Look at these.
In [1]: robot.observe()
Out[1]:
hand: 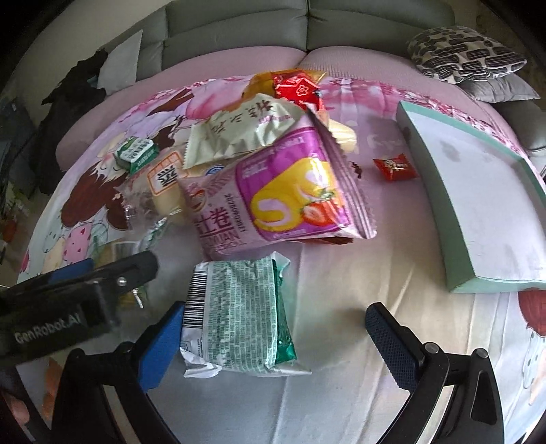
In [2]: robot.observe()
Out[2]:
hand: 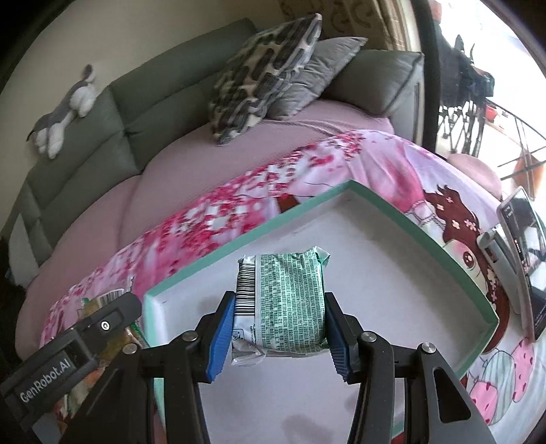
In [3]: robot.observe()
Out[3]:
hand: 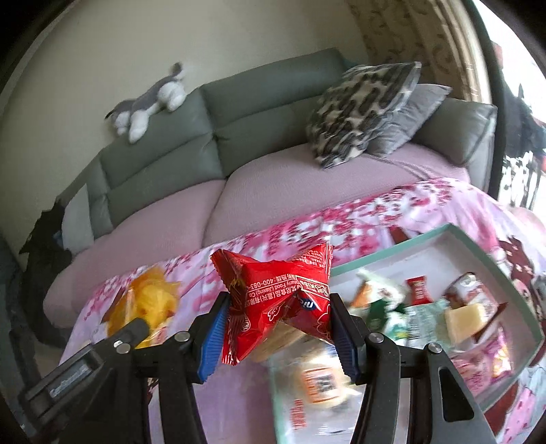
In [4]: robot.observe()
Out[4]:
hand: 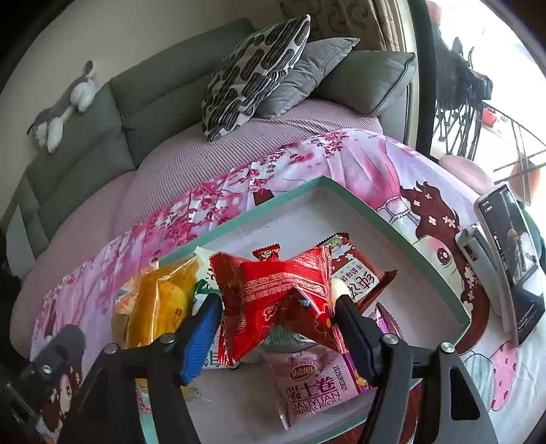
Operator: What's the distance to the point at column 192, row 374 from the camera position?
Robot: 6.3cm
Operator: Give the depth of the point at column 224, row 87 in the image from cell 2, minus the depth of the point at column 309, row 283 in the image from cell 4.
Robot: 32.1cm
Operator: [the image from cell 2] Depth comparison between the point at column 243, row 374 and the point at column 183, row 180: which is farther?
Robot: the point at column 183, row 180
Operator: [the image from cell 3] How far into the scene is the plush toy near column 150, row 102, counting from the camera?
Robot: 81.3cm
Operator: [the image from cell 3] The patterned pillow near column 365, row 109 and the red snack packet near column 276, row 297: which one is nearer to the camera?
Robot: the red snack packet
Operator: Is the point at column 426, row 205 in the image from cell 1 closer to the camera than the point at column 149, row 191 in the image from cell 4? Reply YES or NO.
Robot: YES
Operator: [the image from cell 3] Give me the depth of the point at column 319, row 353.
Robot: 15.4cm
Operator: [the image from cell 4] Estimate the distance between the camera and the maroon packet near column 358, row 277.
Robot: 15.6cm
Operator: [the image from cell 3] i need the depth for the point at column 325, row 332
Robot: 9.6cm
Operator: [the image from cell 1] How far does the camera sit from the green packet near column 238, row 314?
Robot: 9.5cm
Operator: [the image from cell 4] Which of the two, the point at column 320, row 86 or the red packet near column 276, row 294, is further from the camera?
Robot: the point at column 320, row 86
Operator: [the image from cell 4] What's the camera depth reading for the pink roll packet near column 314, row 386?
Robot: 10.5cm
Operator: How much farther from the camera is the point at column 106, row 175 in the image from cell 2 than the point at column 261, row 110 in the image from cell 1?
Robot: 55.6cm
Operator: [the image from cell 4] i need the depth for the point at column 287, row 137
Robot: 41.4cm
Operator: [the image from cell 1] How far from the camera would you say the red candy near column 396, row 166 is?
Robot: 14.6cm
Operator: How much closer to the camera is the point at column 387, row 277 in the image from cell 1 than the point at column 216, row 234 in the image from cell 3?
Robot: 37.3cm
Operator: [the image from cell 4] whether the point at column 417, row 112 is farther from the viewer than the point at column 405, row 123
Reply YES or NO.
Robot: YES
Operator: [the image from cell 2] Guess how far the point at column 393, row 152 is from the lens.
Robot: 29.3cm
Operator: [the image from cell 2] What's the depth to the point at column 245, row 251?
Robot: 23.4cm
